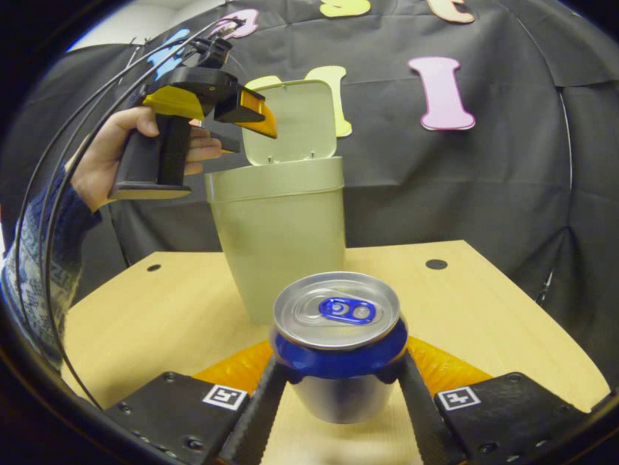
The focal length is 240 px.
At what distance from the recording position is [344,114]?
25.09 inches

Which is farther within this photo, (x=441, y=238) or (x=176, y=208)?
(x=176, y=208)

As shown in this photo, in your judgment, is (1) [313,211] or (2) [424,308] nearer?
(1) [313,211]

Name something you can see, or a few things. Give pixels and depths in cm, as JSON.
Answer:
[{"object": "wooden table", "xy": [499, 314], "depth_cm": 29.3}, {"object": "pale green bin", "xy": [283, 240], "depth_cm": 33.1}]

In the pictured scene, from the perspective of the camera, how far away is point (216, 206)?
12.79 inches

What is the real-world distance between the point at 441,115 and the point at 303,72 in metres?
0.476

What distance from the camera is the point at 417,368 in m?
0.082

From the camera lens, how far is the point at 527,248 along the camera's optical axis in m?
0.549

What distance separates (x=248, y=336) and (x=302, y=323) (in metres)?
0.341

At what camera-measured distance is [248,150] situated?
1.559ft

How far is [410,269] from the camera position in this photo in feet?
1.719

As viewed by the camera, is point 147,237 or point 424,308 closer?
point 424,308

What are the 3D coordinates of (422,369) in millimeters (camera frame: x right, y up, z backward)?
(47, -70, -80)

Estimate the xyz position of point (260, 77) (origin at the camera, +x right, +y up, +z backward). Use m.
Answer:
(-0.203, 0.617, -0.661)

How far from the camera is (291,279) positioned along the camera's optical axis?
1.175ft

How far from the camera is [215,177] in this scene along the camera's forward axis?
0.304m

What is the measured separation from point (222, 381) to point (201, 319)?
0.409m

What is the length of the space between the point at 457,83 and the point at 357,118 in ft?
1.154
